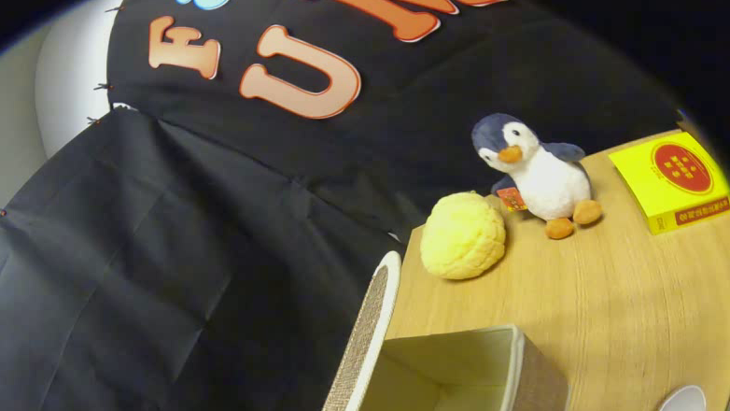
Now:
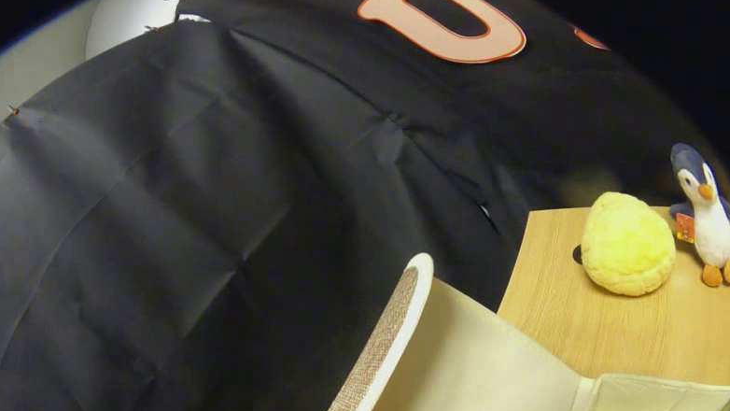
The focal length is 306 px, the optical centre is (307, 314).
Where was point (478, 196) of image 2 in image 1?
[381, 226]
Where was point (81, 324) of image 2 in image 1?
[98, 381]
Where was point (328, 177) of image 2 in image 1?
[258, 242]
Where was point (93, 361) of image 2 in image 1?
[111, 408]
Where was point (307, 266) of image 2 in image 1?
[257, 315]
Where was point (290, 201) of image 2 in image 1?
[233, 267]
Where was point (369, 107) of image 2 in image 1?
[276, 178]
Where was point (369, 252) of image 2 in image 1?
[305, 294]
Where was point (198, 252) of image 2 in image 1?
[173, 318]
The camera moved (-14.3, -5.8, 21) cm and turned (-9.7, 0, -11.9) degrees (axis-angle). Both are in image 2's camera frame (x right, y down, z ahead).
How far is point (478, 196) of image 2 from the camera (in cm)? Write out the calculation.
Match in image 1: (381, 226)
Lens distortion: too large to triangulate
Depth ~ 71.2 cm
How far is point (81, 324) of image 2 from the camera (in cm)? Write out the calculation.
Match in image 1: (98, 381)
Lens distortion: too large to triangulate
Depth ~ 58.1 cm
